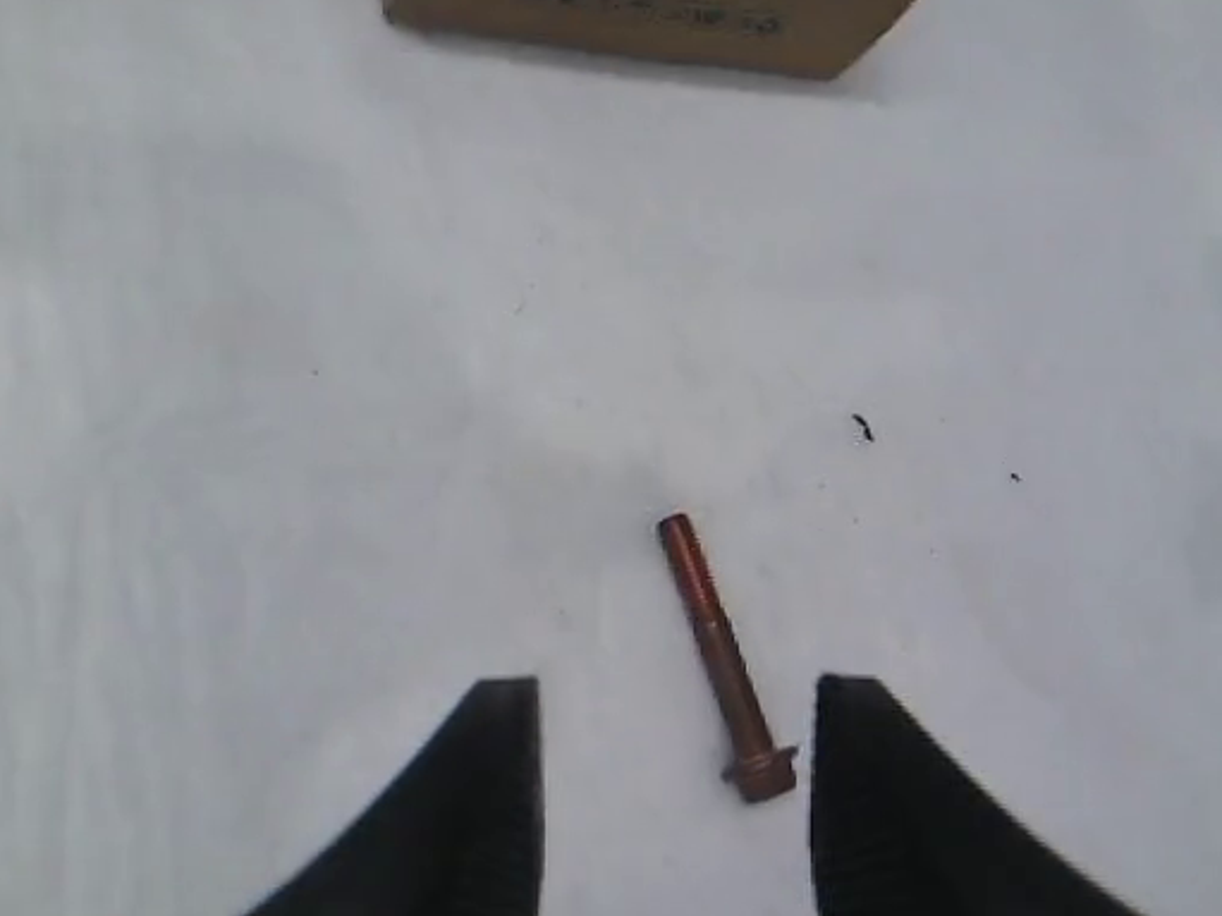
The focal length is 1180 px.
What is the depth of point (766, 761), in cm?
28.1
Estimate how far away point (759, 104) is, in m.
0.350
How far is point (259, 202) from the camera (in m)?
0.269
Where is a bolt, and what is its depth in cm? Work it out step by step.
Position in the image: (723, 658)
Endpoints: (700, 539), (769, 797)
Size in pixels = √((769 - 700)² + (797 - 539)²) = 267 px
Real size ≈ 6.5 cm
Distance from the camera = focal length × real size / size in pixels = 1180 × 6.5 / 267 = 28.7 cm
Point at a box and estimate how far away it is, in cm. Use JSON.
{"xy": [642, 10], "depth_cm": 32.2}
